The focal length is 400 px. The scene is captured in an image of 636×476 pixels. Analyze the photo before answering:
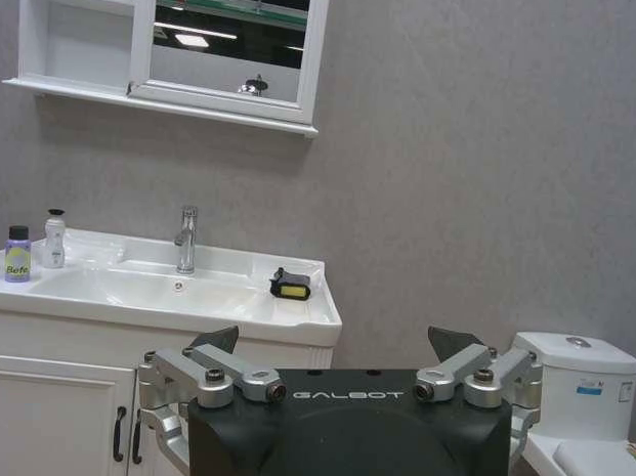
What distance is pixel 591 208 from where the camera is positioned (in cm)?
124.0

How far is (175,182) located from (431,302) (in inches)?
34.00

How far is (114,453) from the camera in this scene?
76.5cm

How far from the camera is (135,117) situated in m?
1.087

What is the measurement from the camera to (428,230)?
1217 millimetres

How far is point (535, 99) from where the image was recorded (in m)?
1.171

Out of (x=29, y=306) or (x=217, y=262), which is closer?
(x=29, y=306)

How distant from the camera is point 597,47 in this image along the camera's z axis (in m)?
1.157

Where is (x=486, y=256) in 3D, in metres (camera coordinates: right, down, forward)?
(0.534, 0.059, 1.244)

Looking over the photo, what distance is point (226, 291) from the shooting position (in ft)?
3.482

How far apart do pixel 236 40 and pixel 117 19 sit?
0.333m

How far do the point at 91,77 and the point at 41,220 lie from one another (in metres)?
0.431

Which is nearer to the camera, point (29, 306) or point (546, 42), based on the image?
point (29, 306)

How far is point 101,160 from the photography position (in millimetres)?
1100

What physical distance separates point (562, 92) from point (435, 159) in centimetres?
42.9

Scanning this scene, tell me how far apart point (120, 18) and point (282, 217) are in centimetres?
68.4

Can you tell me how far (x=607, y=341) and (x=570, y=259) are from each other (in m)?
0.338

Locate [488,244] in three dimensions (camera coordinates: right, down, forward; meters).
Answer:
(0.534, 0.020, 1.237)

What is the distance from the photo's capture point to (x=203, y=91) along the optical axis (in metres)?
0.997

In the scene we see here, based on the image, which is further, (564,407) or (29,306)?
(564,407)

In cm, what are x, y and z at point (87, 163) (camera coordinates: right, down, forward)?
(-65.0, -21.1, 109.8)
